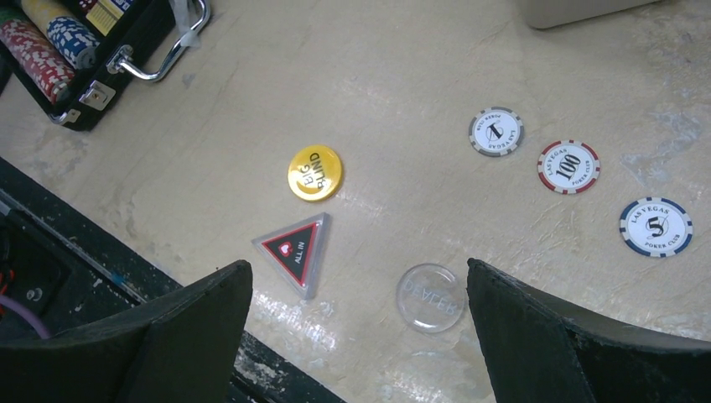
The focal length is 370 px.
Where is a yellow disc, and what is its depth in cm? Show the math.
Location: (314, 167)
Opposite edges: (315, 145), (315, 201)
Size in the image = 201 - 145 = 56 px
Actual size ~ 4.9 cm
Depth = focal length * actual size / size in the image = 370 * 4.9 / 56 = 32.4 cm
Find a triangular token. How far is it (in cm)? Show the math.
Location: (289, 247)
Opposite edges: (289, 226), (315, 292)
Size in the image = sqrt((315 - 289)**2 + (292 - 226)**2) = 71 px
Actual size ~ 5.9 cm
Depth = focal length * actual size / size in the image = 370 * 5.9 / 71 = 30.7 cm
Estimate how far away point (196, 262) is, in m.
0.336
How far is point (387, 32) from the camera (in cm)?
32.4
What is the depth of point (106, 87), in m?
0.385
